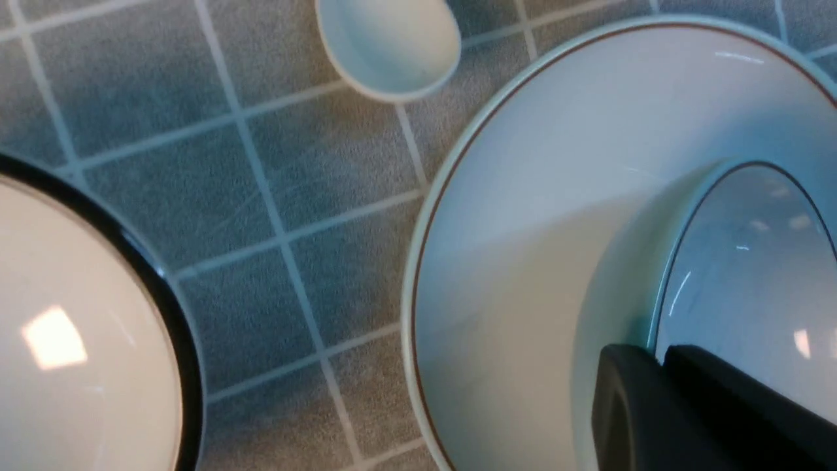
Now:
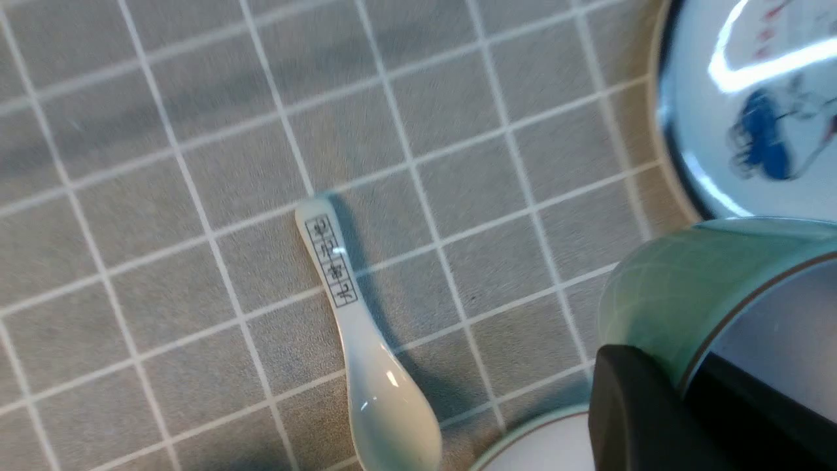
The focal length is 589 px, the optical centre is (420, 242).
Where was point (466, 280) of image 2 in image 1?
out of view
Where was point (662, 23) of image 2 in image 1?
out of view
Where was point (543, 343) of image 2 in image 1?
out of view
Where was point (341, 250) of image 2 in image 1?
out of view
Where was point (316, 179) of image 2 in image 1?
out of view
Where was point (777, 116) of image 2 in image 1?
out of view
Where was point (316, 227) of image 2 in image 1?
out of view
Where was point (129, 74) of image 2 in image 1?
out of view
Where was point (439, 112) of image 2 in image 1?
out of view
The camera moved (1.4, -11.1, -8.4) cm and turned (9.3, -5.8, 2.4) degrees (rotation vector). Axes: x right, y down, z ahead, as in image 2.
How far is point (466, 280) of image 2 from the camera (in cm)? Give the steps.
Match in image 1: out of view, so can't triangulate
Estimated depth ≈ 28.0 cm
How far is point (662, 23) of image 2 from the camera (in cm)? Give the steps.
Match in image 1: out of view, so can't triangulate
Estimated depth ≈ 26.6 cm
